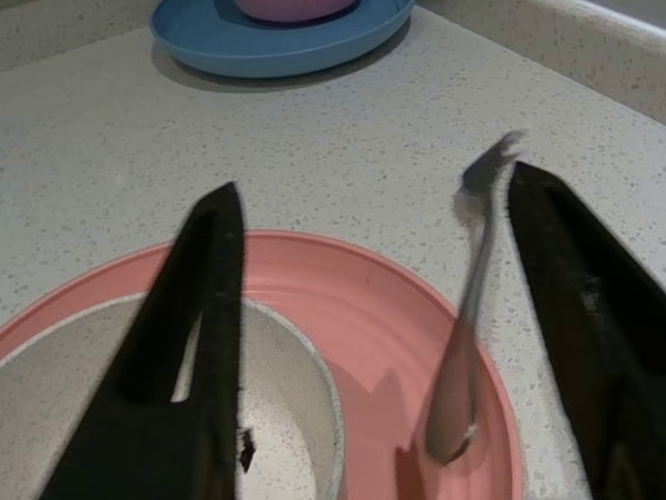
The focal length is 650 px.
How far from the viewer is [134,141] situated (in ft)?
1.219

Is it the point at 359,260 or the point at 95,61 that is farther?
the point at 95,61

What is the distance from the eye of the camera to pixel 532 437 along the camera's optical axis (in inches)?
8.33

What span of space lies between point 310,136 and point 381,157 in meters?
0.046

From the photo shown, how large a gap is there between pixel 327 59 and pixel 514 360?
231 mm

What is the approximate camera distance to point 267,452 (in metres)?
0.210

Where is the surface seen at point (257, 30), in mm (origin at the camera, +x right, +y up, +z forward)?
(-54, 154, 451)

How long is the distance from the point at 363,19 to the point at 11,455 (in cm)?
34.5

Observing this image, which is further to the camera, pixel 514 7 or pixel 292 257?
pixel 514 7

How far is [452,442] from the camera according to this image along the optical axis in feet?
0.648

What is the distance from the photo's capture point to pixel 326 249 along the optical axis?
0.251 metres

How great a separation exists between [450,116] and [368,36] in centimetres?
8.0

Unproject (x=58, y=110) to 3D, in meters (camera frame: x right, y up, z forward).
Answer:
(-0.174, 0.088, 0.409)

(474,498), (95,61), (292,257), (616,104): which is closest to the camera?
(474,498)

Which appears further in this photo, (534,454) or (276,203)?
(276,203)

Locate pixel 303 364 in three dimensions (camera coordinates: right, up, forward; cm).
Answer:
(-1.0, -3.4, 19.7)

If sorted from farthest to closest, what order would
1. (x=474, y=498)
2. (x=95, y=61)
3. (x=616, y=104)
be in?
(x=95, y=61), (x=616, y=104), (x=474, y=498)

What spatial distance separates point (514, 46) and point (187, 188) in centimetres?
21.8

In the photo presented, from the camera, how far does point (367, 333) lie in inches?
9.04

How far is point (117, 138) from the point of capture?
37.6 cm

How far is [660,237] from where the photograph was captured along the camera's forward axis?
26.4cm

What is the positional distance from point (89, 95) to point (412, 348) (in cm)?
30.5

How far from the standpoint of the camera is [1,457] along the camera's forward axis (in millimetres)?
199
